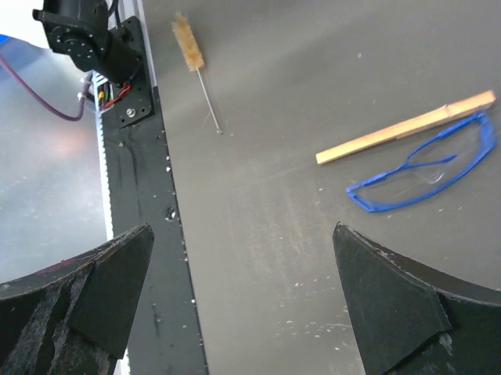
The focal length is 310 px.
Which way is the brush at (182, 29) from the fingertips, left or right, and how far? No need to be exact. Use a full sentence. Taken left-right from the claw, the brush at (182, 29) is located 10 cm left.
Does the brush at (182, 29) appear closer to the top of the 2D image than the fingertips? Yes.
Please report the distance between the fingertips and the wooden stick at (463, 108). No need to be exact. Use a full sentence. The gap from the gripper tips to the wooden stick at (463, 108) is around 28 cm.
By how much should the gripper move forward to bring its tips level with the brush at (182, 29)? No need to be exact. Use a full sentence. The approach depth from the fingertips to the brush at (182, 29) is about 41 cm.
